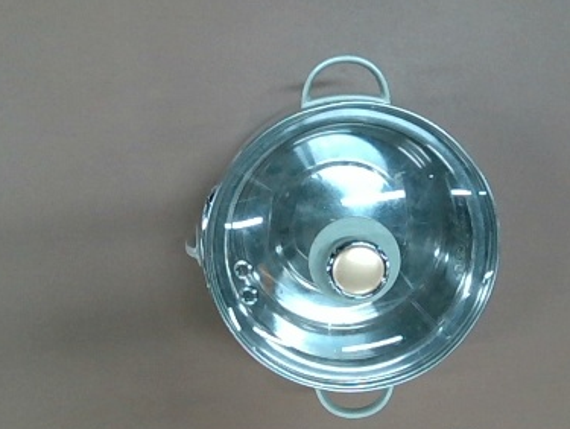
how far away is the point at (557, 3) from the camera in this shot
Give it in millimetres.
562 mm
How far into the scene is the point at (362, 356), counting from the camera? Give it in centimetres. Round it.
51 cm
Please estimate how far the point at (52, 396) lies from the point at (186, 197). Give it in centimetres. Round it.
26 cm
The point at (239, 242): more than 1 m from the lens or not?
no
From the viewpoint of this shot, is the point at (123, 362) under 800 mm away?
yes
